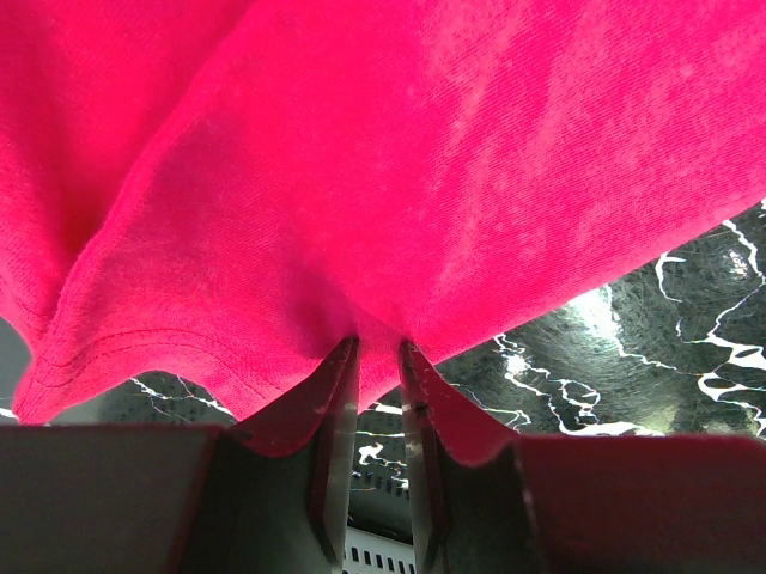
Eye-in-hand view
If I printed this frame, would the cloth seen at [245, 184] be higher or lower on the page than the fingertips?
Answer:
higher
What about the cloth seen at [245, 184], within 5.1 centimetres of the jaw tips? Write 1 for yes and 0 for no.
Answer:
0
